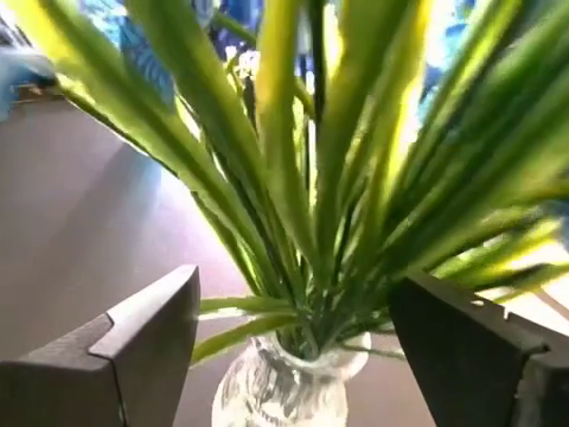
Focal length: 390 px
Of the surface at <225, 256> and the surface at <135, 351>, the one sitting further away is the surface at <225, 256>.
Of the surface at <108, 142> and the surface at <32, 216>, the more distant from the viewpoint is the surface at <108, 142>.
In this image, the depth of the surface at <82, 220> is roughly 379 mm.
